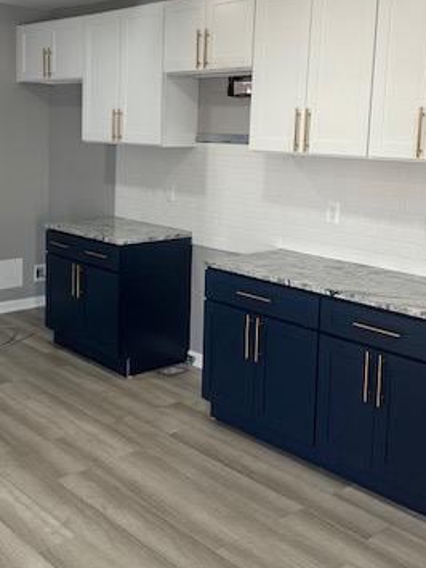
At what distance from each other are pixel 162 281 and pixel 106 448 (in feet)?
4.36

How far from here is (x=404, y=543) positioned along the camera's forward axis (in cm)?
311

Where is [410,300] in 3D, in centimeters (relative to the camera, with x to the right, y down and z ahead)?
(85, 7, 323)

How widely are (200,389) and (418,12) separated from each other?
248 cm

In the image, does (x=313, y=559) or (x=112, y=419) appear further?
(x=112, y=419)

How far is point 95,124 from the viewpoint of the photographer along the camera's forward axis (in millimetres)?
4941

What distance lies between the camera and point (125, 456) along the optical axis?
367 centimetres

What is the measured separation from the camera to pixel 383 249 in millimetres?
3854

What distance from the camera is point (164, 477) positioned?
11.5 ft

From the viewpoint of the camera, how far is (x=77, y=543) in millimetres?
2935

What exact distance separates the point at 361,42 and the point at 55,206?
11.1 feet

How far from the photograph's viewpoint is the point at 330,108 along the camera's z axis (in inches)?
141

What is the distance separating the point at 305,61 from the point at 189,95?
3.72 ft

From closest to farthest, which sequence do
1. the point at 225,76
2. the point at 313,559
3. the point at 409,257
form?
the point at 313,559 < the point at 409,257 < the point at 225,76

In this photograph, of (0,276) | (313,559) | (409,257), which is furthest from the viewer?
(0,276)

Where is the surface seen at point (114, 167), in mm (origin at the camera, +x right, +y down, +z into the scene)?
(-747, -882, 5400)

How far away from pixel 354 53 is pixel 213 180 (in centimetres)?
148

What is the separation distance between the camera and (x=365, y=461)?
340 cm

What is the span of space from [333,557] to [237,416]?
1104mm

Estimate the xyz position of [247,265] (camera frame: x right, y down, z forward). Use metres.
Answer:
(0.18, -0.10, 3.86)

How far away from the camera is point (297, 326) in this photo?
357cm

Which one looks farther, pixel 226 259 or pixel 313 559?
pixel 226 259

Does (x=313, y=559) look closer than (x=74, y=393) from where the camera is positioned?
Yes
